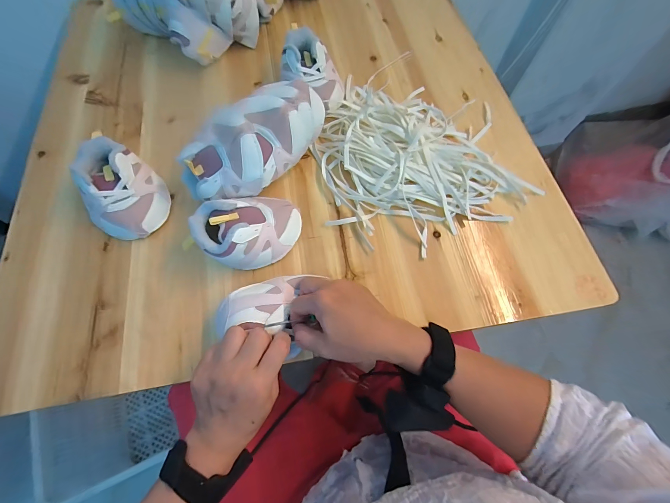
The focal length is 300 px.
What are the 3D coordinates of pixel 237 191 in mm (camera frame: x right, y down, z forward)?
(-124, -76, 383)

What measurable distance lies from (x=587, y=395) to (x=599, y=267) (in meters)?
0.195

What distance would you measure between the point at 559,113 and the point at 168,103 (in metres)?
1.404

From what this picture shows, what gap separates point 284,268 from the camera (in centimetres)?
38.9

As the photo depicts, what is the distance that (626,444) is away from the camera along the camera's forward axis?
0.781 feet

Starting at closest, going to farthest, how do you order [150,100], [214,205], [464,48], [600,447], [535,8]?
[600,447], [214,205], [150,100], [464,48], [535,8]

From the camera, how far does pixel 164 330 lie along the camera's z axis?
1.173ft

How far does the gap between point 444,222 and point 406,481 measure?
31.5 cm

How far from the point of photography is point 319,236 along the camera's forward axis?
1.335 ft

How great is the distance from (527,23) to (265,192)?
3.274ft

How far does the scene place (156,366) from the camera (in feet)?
1.124

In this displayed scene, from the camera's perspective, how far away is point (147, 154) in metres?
0.459

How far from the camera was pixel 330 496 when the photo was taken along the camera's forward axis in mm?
362

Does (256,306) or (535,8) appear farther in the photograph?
(535,8)

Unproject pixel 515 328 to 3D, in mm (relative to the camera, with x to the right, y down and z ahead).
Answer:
(694, 294, 1154)

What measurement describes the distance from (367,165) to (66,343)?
0.436 metres

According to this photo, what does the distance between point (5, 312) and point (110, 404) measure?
775 millimetres

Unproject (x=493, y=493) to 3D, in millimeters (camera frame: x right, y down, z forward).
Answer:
(127, 194, 241)

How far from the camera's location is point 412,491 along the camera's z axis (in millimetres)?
276

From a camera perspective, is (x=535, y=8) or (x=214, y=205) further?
(x=535, y=8)

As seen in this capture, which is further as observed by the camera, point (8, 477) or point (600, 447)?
point (8, 477)

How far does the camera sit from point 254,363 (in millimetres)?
284

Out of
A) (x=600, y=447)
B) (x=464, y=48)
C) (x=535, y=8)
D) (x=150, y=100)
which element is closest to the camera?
(x=600, y=447)
